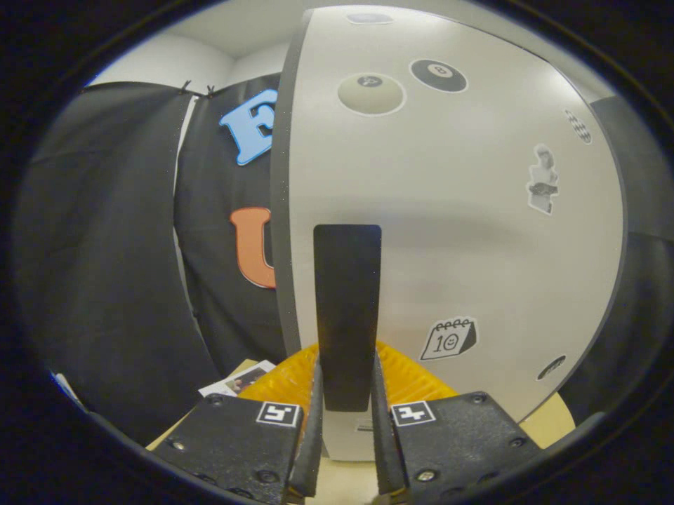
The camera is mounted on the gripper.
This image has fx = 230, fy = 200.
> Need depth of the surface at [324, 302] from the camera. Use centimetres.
11.2 centimetres
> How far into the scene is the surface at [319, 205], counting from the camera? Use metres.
0.155 metres
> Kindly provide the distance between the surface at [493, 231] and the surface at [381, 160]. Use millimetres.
105 millimetres
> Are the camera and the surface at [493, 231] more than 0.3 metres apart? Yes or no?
no
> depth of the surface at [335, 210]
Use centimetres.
15.4 centimetres
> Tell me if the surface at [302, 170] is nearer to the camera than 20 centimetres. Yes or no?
yes
